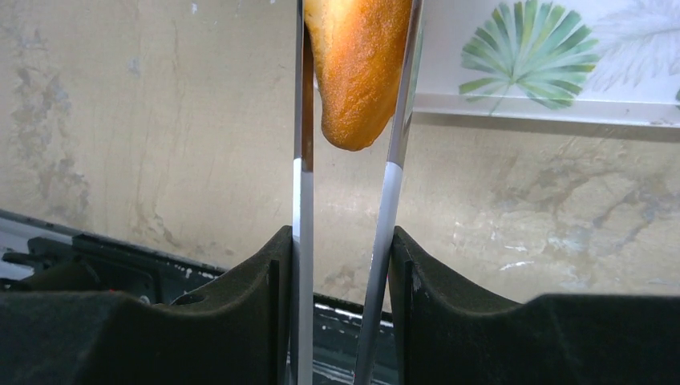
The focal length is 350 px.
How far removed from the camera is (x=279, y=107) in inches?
10.53

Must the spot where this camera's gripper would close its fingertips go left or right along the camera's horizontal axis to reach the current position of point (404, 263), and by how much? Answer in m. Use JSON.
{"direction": "right", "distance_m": 0.020}

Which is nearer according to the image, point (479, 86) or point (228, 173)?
point (479, 86)

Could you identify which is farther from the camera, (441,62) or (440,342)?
(441,62)

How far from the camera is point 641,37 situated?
179 millimetres

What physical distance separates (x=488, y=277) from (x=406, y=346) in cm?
15.6

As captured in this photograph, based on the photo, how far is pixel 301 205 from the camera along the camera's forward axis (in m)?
0.134

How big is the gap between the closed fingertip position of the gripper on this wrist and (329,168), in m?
0.123

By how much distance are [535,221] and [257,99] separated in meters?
0.220

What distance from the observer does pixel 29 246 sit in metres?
0.412

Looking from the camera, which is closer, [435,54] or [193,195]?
[435,54]

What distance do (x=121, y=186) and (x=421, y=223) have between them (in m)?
0.302

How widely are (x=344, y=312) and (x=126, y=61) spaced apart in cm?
29.4

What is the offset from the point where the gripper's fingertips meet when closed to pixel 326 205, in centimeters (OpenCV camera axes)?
(-1.4, -0.9, 12.6)

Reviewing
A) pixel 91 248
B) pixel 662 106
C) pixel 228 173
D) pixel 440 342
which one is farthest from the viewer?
pixel 91 248

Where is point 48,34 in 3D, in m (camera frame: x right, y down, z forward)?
(-0.288, -0.157, 0.330)

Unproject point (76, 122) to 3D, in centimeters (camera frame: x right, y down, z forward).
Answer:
(-27.5, -7.6, 34.8)

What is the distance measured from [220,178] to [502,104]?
230 mm

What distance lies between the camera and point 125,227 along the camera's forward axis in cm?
36.3

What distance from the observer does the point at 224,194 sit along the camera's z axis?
30.7 centimetres

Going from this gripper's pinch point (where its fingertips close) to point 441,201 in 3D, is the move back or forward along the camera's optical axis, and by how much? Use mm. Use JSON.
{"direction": "forward", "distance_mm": 94}

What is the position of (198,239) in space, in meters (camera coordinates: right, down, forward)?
(-0.142, 0.041, 0.332)

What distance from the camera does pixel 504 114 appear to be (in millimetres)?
214

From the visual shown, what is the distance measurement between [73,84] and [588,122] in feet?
1.434

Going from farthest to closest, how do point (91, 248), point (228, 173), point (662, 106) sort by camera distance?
point (91, 248)
point (228, 173)
point (662, 106)

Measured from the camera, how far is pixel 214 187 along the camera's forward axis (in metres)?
0.309

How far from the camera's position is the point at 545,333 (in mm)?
40
